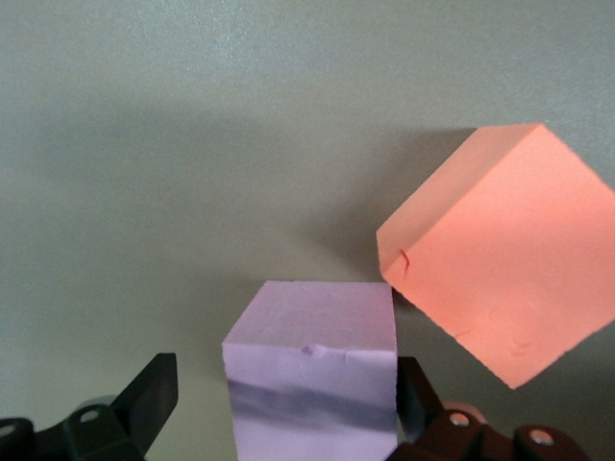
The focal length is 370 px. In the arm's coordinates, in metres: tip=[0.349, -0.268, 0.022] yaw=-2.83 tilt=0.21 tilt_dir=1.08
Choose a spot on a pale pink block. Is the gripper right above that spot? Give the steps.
Pale pink block: at (312, 378)
Spot straight below the gripper: (287, 375)
Gap right in the image ≈ 0.016 m
Gap up in the image ≈ 0.020 m
Image right, in the arm's axes = (cos(yaw), sin(yaw)) = (cos(-2.83), sin(-2.83)) = (-0.952, -0.307)
Image up, in the arm's axes = (-sin(yaw), cos(yaw)) = (0.307, -0.952)
Move = gap right · image right + gap up · image up = 0.016 · (-0.952, -0.307) + 0.020 · (0.307, -0.952) = (-0.009, -0.024) m
New position = tip + move = (0.349, -0.268) + (-0.009, -0.024) = (0.340, -0.292) m
Distance to move = √((-0.009)² + (-0.024)²) = 0.026 m
Lined up (within 0.02 m)? 0.026 ≥ 0.02, so no
